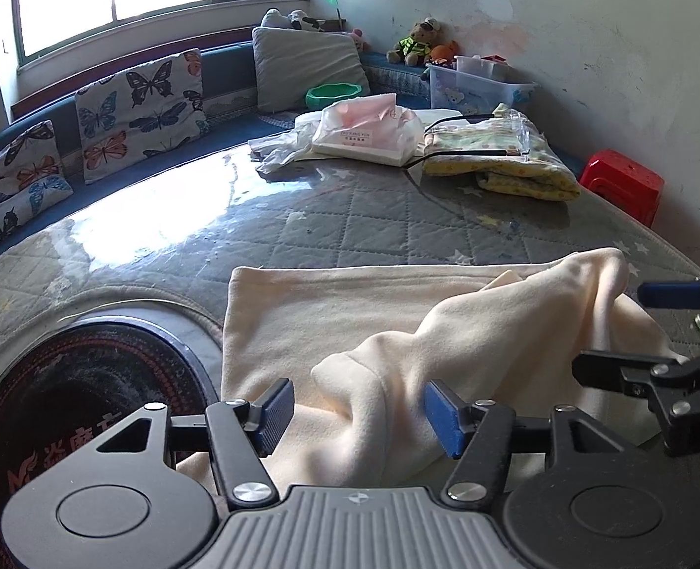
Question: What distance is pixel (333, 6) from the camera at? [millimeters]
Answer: I'd estimate 1986 mm.

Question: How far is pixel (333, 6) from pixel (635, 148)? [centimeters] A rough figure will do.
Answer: They're about 206 cm apart.

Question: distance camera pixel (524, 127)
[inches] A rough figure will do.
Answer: 17 in.

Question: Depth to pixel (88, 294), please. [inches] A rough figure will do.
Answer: Looks like 10 in.

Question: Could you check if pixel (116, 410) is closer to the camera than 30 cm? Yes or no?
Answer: yes

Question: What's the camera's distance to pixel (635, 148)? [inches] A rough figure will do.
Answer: Around 41 in.

